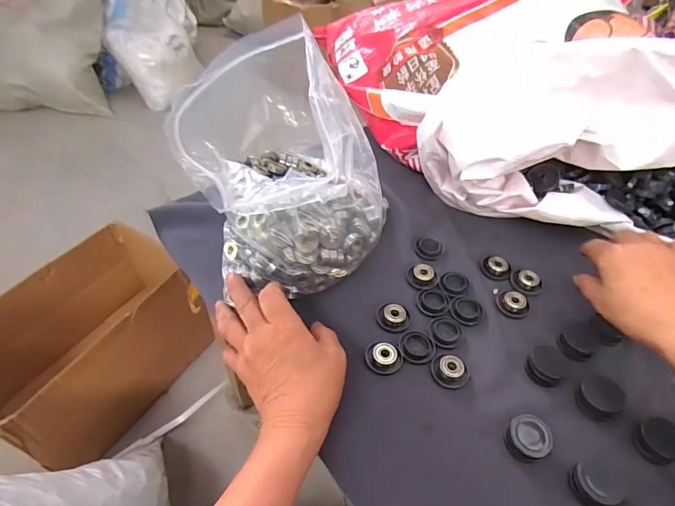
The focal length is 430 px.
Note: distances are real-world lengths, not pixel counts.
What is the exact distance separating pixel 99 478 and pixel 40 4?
1.611m

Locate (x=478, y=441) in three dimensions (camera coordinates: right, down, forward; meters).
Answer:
(0.115, 0.153, 0.350)

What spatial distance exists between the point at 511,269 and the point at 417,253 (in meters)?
0.105

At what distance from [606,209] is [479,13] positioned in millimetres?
295

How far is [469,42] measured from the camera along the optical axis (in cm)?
57.0

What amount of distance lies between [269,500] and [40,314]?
77.2 cm

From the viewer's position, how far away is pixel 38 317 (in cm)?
83.1

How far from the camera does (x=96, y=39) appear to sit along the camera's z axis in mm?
1690

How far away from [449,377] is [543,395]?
8.3 centimetres

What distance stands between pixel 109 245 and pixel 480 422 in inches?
33.16

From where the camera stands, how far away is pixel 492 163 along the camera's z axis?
41.5 cm

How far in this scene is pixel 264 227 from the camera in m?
0.405

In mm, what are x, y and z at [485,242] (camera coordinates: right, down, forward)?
(171, -12, 499)

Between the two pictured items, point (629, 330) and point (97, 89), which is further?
point (97, 89)

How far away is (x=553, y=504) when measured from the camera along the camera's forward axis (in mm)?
320

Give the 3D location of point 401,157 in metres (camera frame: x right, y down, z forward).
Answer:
(0.084, -0.125, 0.567)

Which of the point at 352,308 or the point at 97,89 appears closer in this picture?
the point at 352,308

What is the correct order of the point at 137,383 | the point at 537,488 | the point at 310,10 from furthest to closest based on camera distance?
the point at 310,10 → the point at 137,383 → the point at 537,488

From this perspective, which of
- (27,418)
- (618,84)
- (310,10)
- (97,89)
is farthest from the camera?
(97,89)

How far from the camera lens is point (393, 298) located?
0.444 m

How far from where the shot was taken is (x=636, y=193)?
509 mm

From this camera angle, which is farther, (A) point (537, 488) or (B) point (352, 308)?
(B) point (352, 308)

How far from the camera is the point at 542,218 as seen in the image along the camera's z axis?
0.464 metres
